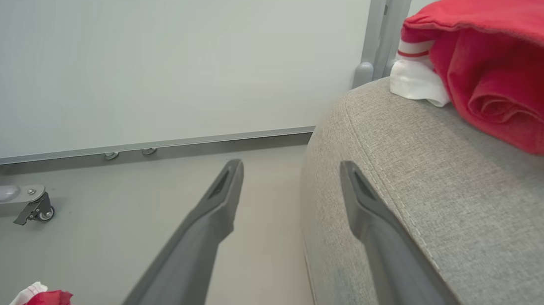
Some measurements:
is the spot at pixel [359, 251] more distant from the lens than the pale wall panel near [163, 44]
No

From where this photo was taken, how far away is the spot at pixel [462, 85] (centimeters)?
16.2 centimeters

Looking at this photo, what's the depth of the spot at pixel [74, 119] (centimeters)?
54.7 centimeters

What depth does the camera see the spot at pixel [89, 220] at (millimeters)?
551 millimeters

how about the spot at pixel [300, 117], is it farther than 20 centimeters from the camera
Yes

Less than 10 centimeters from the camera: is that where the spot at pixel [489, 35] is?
No

